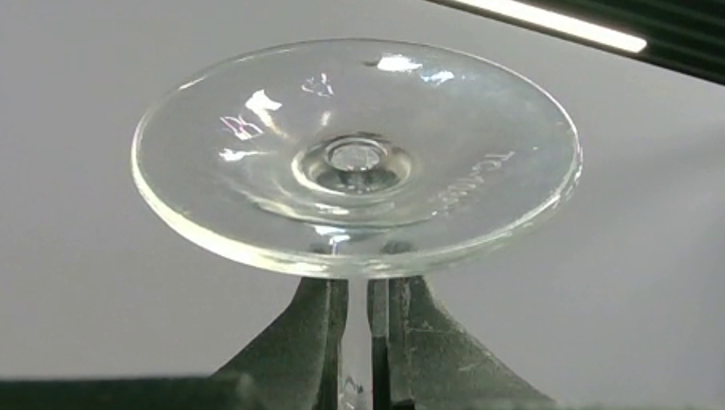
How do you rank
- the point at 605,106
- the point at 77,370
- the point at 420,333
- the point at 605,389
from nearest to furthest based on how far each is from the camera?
the point at 605,389
the point at 420,333
the point at 77,370
the point at 605,106

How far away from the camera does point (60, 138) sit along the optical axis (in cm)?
69.5

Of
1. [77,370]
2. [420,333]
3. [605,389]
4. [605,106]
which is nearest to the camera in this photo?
[605,389]

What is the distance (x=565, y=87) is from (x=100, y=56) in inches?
19.32

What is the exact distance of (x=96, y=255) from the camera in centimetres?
68.4

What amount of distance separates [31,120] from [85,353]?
238mm

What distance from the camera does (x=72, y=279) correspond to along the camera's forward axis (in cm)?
68.1

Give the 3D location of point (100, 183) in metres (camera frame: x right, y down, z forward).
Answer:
(-0.263, -0.022, 0.693)

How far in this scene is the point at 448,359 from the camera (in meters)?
0.09

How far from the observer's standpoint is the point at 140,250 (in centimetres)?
68.8

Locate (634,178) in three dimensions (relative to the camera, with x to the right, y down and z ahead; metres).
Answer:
(0.288, -0.028, 0.728)

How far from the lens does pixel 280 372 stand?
0.271 feet

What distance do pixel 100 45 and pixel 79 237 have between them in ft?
0.65

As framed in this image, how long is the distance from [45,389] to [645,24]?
296.2 cm

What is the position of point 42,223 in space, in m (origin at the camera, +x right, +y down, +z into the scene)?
(-0.316, 0.018, 0.684)

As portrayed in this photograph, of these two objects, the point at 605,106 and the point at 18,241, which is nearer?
the point at 18,241

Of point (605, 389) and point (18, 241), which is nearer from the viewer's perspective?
point (605, 389)

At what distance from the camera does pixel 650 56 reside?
2881 millimetres

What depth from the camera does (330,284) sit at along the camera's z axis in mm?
120

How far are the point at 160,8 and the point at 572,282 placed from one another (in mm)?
512

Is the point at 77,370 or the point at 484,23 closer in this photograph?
the point at 77,370

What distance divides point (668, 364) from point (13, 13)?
763 millimetres

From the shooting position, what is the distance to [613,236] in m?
0.72
